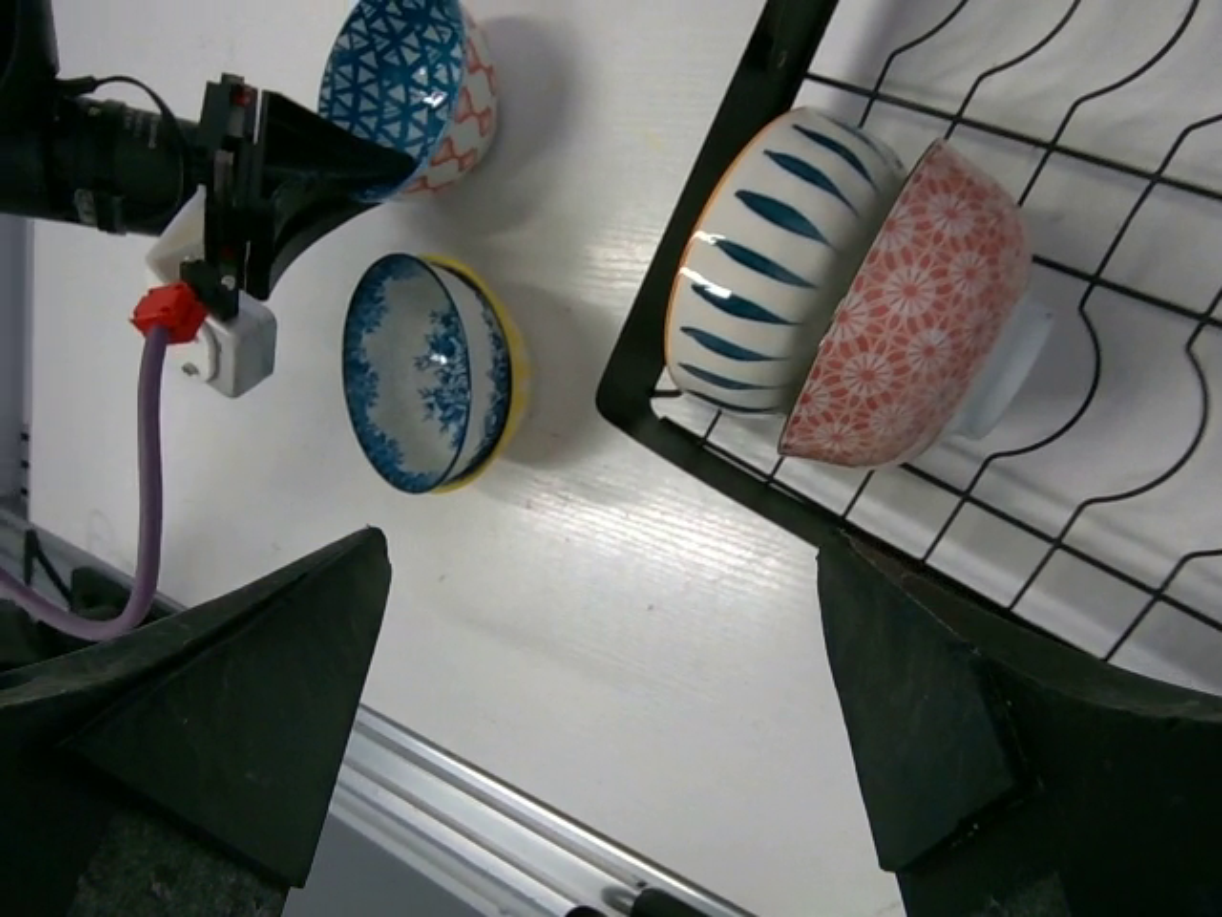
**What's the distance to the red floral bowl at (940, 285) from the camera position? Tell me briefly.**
Close to 8.1 in.

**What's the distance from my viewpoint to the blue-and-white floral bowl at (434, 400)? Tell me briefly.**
Close to 16.8 in.

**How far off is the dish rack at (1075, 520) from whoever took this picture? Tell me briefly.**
Estimated at 11.4 in.

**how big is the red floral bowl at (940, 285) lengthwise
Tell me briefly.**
It's about 3.8 in long.

